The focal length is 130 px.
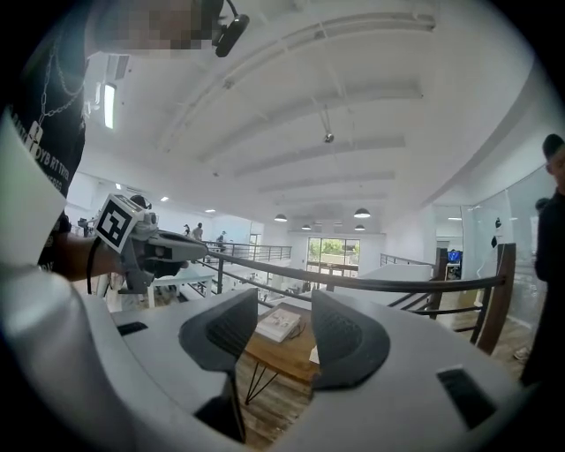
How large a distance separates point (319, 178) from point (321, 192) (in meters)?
1.054

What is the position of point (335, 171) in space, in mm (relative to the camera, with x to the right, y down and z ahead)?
(1822, -1863, 4343)

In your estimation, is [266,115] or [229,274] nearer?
[229,274]

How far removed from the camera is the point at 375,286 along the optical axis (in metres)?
0.799

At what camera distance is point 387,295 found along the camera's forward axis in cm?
176.6

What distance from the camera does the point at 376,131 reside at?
7.636ft

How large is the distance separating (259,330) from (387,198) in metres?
6.543

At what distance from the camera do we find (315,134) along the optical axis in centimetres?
288.1

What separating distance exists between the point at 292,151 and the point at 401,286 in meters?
3.980

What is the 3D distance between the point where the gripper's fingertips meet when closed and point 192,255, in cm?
18.3

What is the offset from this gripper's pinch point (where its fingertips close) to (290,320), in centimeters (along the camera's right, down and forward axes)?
(4.9, 55.3, 62.3)

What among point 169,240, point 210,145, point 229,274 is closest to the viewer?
point 169,240

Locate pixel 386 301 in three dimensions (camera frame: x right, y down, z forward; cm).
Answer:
(176.4, 132.2, 175.7)

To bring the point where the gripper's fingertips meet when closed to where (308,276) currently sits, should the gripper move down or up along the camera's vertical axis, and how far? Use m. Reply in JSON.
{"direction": "down", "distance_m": 0.390}

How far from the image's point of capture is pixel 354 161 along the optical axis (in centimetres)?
360.4

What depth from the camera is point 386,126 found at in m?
2.109

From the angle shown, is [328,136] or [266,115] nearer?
[328,136]

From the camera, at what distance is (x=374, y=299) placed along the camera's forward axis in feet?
5.972

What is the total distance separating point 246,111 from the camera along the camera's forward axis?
7.443ft

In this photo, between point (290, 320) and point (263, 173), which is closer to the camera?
point (290, 320)

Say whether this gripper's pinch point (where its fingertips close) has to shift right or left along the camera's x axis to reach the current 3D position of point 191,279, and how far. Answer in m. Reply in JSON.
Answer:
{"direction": "left", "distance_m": 1.063}

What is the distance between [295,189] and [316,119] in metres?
3.450

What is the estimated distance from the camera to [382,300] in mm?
1779

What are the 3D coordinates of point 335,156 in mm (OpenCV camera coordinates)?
(1529, -1975, 3484)

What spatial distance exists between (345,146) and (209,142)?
12.479 feet

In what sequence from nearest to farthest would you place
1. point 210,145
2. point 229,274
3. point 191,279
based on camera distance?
1. point 191,279
2. point 229,274
3. point 210,145

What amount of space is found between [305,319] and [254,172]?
189.47 inches
